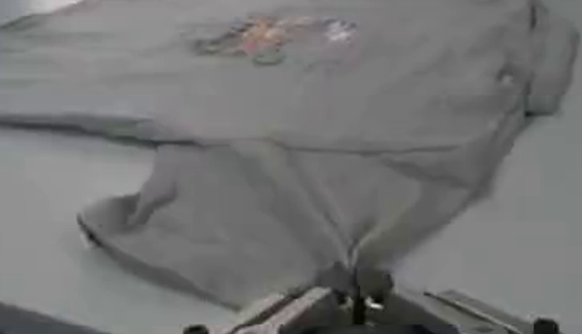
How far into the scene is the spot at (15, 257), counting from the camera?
27.1 centimetres.
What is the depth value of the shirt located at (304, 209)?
26.6 centimetres.
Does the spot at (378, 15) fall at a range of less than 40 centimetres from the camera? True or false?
False.
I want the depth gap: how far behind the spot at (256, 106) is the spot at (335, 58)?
7.2 centimetres.
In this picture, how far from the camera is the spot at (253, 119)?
36.7 centimetres.
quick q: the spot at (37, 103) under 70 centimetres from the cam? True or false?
True.
